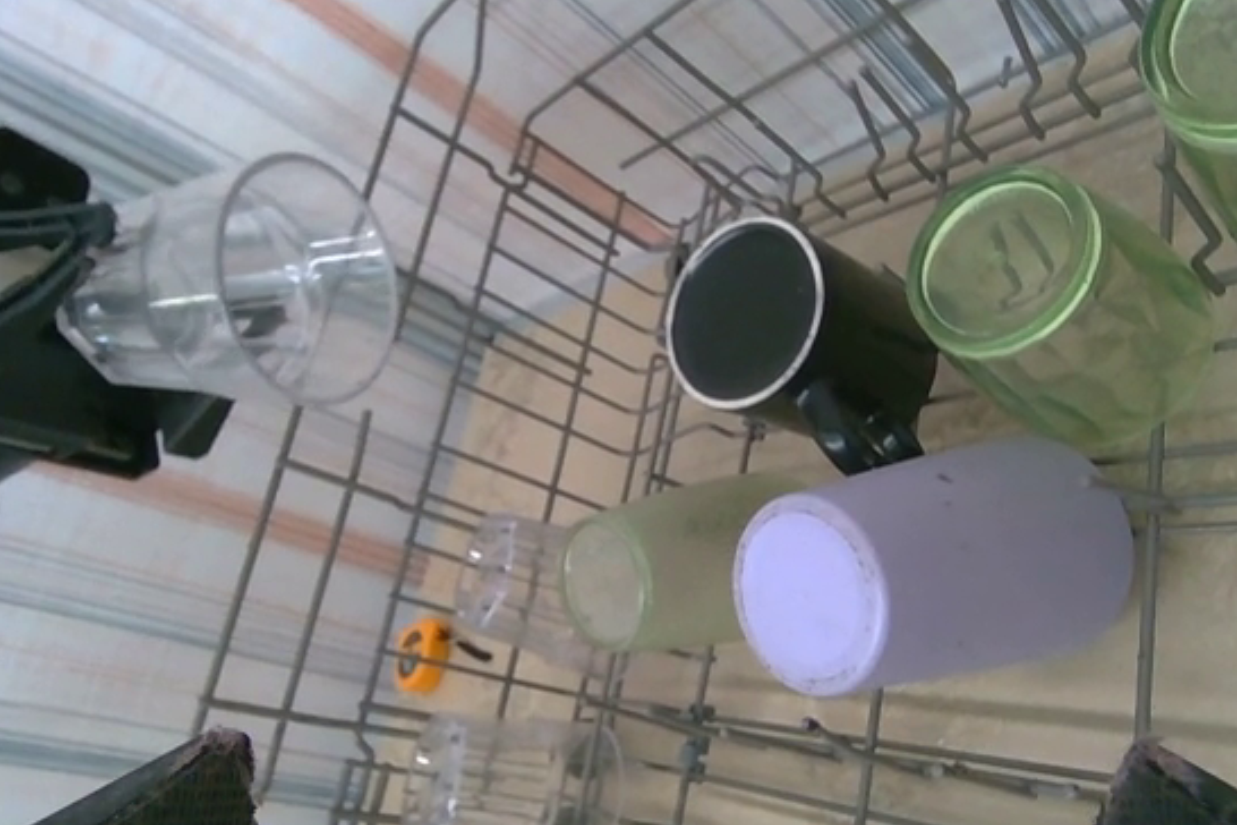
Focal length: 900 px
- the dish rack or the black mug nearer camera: black mug
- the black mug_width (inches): 2.8
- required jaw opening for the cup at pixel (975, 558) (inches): 2.7
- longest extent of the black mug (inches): 4.8
